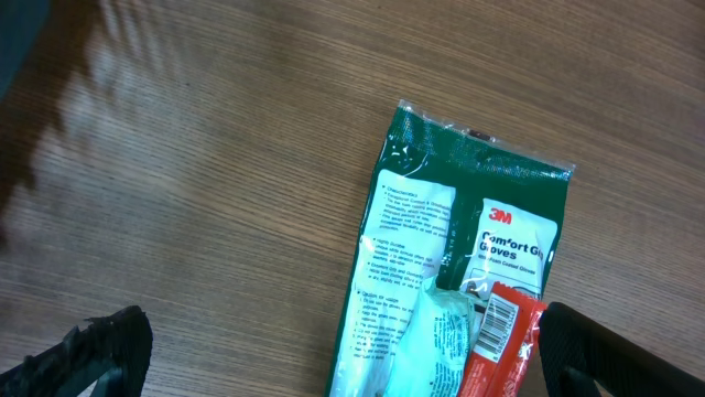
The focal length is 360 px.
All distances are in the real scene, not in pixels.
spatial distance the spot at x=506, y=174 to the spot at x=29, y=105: 30 cm.
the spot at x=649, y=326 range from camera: 26 cm.
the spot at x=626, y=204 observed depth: 27 cm.
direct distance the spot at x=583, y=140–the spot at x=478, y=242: 12 cm.
